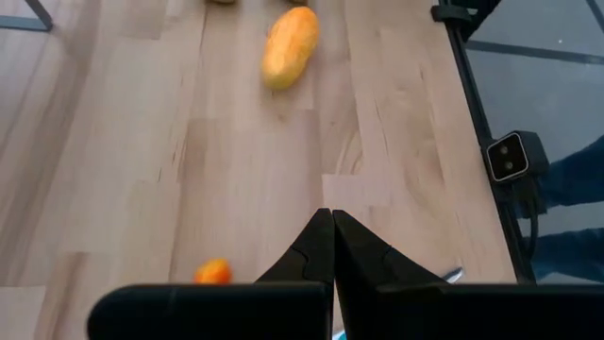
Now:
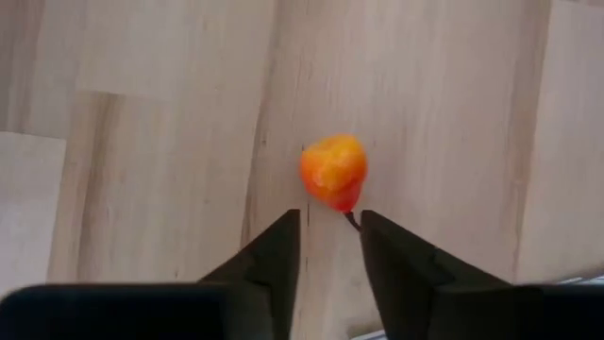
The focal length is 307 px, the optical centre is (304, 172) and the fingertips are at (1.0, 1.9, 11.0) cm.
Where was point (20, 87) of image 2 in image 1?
[20, 257]
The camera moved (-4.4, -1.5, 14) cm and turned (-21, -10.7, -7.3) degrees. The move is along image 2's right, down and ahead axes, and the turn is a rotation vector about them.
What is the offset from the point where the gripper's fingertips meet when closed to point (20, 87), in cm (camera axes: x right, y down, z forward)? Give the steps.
Match in image 1: (20, 257)
Lens distortion: small
Without the rotation = (20, 257) rotated by (21, 10.7, 7.3) degrees = (113, 111)
Disparity in x = 113 - 20 = 93 px
Pixels from centre = 113 - 304 = -191 px
Depth = (focal length × move right - pixels from centre × move ahead) / disparity = (307 × (-4.4) - (-191) × 14) / 93 = (-1350.8 - (-2674)) / 93 = 1323.2 / 93 = 14.2 cm
Right of the camera ≈ -13.3 cm
Down from the camera ≈ -4.0 cm
Offset = (right, down, depth) - fingertips = (-13.3, -4.0, 14.2) - (1.0, 1.9, 11.0) = (-14.3, -5.9, 3.2) cm
Would closing now pinch that exact spot? no
